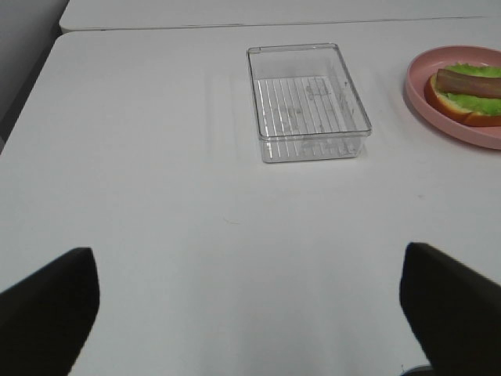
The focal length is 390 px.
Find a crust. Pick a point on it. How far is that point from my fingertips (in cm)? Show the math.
Where the fingertips would meet: pixel (248, 272), depth ≈ 12.1 cm
Crust: pixel (473, 119), depth ≈ 50.2 cm
Ahead = object depth - fingertip depth = 50.2 - 12.1 = 38.1 cm
Right of the fingertips ≈ 29.0 cm
Down from the fingertips ≈ -9.8 cm
Distance = √(ahead² + right² + down²) = √(38.1² + 29.0² + (-9.8)²) = 48.9 cm
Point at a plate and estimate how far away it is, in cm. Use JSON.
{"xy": [427, 63], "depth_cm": 58.9}
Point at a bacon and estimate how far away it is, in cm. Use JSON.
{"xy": [452, 82], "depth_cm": 53.1}
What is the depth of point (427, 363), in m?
0.33
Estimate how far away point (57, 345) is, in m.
0.10
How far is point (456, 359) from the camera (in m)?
0.09
